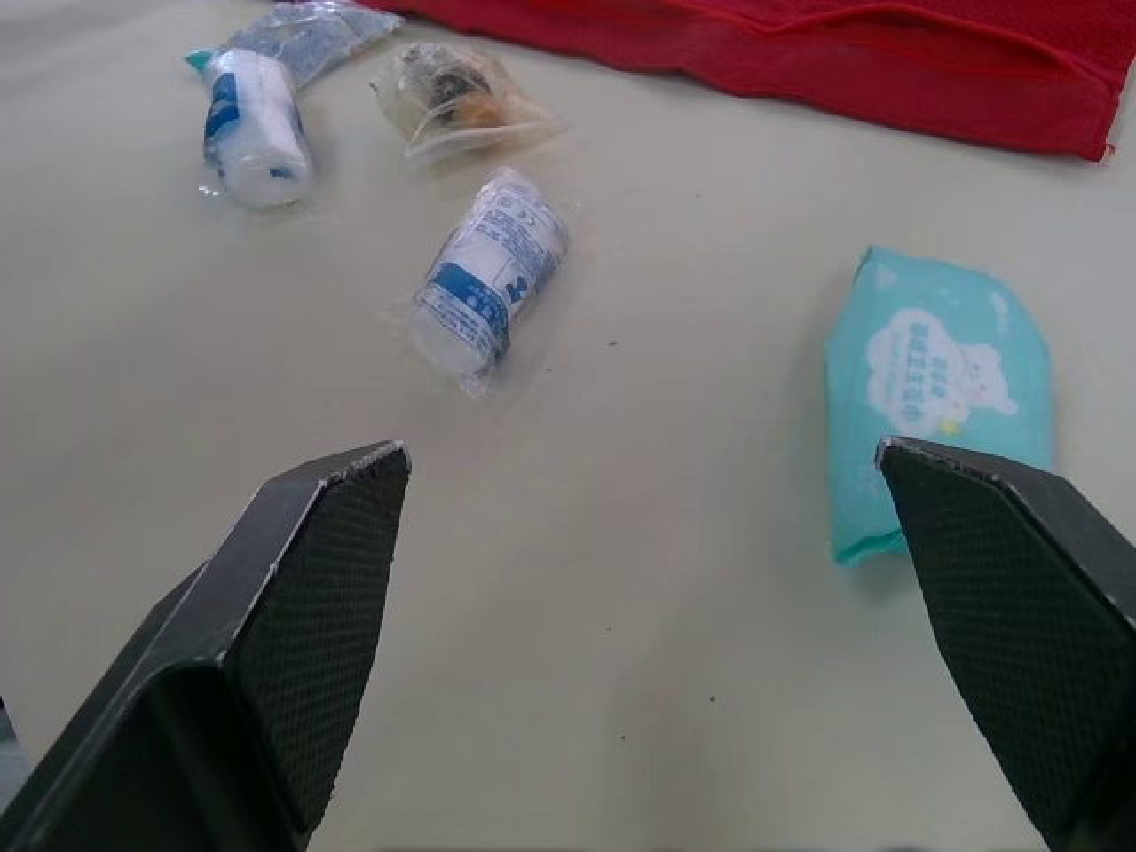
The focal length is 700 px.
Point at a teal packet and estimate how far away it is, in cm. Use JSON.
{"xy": [936, 355], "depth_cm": 16.4}
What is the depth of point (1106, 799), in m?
0.060
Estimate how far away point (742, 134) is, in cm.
27.3
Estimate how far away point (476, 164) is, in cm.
27.9
